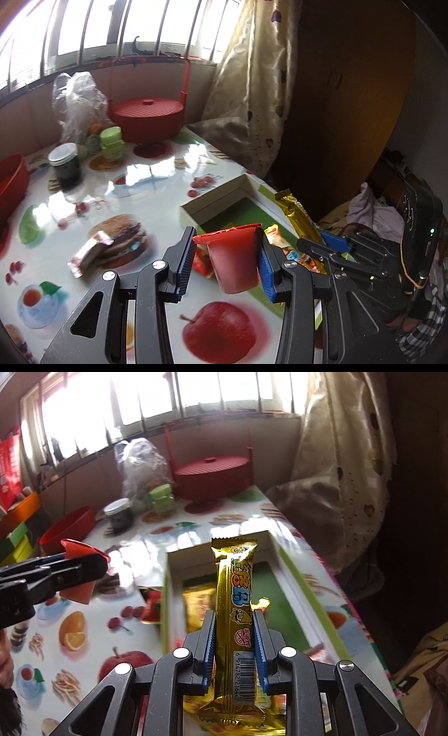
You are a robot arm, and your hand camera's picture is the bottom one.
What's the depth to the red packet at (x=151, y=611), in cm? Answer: around 20.1 centimeters
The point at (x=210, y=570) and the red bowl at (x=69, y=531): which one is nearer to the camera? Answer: the point at (x=210, y=570)
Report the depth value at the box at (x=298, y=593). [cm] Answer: around 20.3 centimeters
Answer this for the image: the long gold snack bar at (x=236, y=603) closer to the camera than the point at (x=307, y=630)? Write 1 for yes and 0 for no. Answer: 1
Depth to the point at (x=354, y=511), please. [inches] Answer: around 18.9 inches
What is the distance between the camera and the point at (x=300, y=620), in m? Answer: around 0.183 meters
